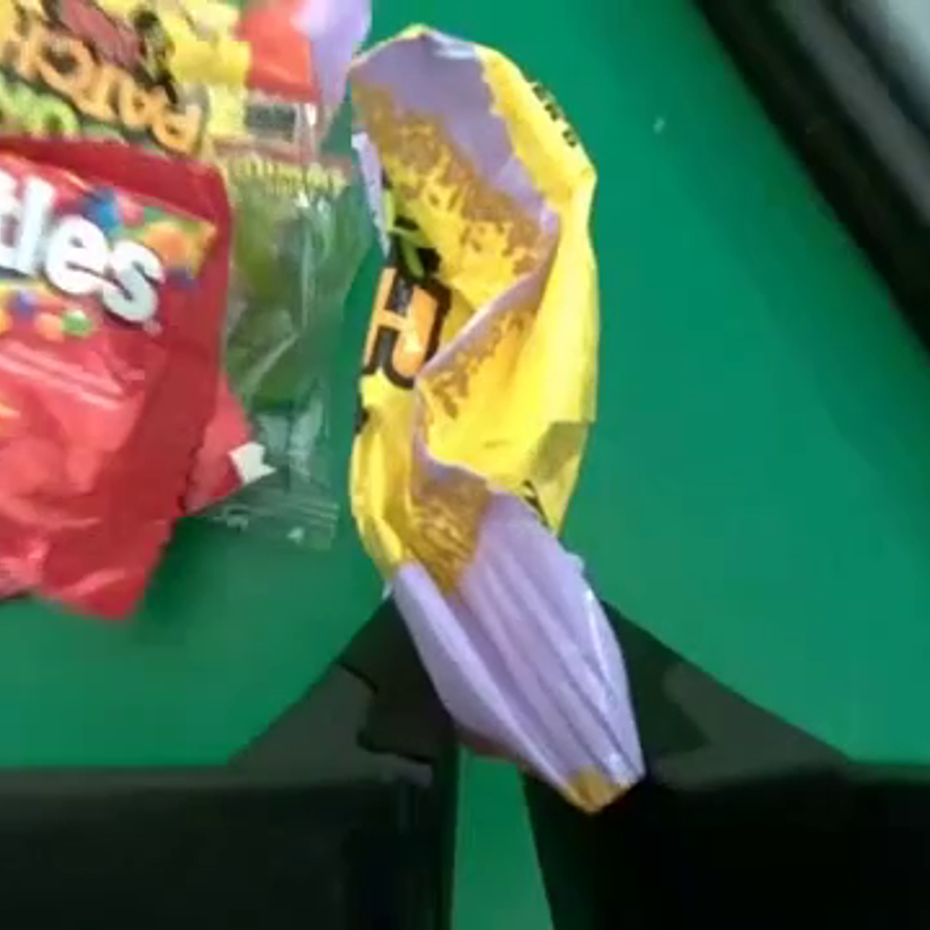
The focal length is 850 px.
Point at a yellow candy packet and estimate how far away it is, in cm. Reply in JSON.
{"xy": [476, 492], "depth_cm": 7.0}
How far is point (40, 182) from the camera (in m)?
0.12
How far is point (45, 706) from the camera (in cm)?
13.9
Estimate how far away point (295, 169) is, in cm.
14.4
